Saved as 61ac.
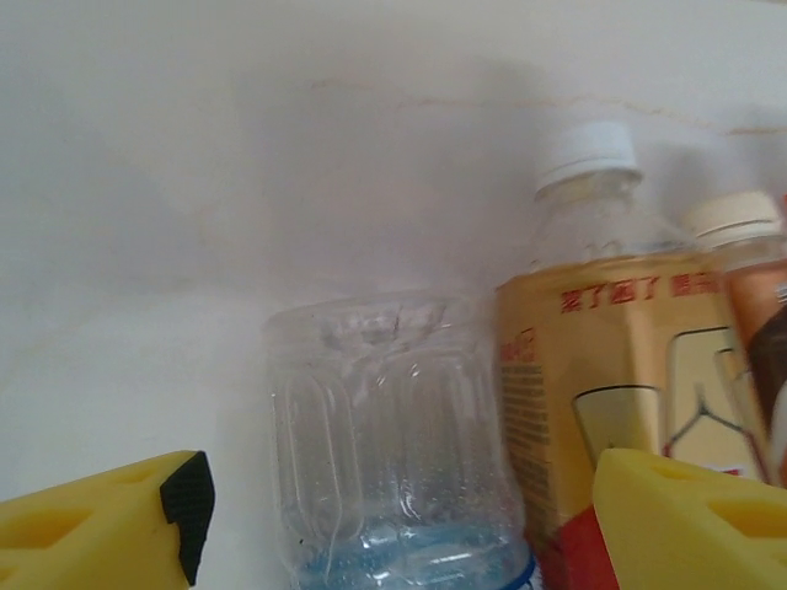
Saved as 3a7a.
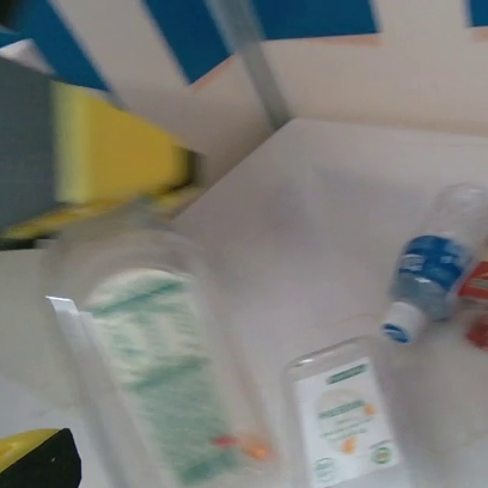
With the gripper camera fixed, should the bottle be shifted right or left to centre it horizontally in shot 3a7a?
left
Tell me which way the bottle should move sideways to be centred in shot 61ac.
left
